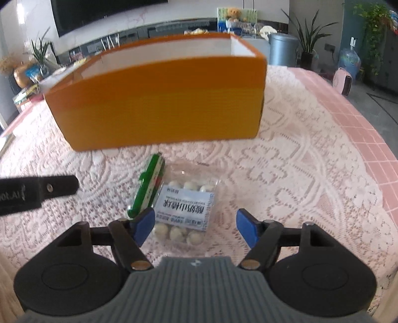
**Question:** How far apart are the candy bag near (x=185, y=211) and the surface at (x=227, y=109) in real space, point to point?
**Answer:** 13.2 centimetres.

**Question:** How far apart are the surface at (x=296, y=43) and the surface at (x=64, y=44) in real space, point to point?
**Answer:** 234.2 centimetres.

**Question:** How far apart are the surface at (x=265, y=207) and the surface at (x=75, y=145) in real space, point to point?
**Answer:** 28.9 centimetres.

